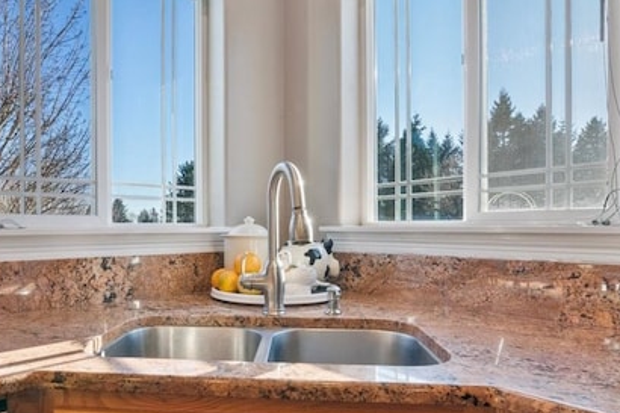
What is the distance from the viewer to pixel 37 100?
1.41 meters

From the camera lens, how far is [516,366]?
2.91ft

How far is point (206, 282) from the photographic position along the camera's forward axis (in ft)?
5.65

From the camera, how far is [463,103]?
5.46ft

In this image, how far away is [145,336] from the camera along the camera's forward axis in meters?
1.25

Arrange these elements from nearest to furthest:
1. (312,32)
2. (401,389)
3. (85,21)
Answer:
(401,389), (85,21), (312,32)

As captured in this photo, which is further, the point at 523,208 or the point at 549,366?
the point at 523,208

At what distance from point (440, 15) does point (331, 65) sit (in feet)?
1.39

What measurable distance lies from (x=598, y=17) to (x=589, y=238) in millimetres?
608

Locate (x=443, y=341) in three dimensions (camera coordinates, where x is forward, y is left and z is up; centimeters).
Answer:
(107, -29, -31)

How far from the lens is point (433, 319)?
1302 millimetres

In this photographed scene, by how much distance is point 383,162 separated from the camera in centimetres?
189

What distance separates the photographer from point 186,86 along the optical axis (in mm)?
1873

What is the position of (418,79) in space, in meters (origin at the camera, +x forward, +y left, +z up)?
(1.80, -0.39, 0.47)

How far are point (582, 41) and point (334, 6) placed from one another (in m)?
0.90

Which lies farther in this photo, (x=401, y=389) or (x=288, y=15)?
(x=288, y=15)

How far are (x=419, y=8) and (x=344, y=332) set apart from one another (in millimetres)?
1243

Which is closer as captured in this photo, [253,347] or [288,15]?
[253,347]

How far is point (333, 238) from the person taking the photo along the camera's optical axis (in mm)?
1830

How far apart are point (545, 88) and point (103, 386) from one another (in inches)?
57.0

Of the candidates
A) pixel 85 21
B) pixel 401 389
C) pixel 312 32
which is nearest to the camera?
pixel 401 389

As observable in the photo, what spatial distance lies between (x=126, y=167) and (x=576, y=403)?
1492 millimetres

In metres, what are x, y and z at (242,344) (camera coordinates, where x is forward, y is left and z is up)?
(1.30, 0.20, -0.40)
